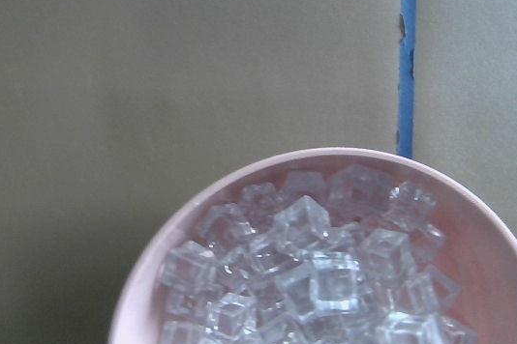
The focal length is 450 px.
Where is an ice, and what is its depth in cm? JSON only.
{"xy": [187, 272], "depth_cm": 24.1}
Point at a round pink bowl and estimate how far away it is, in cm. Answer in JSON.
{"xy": [482, 255], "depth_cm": 22.6}
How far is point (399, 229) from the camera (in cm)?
23.7
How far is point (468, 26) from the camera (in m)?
0.299
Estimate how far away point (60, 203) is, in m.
0.297
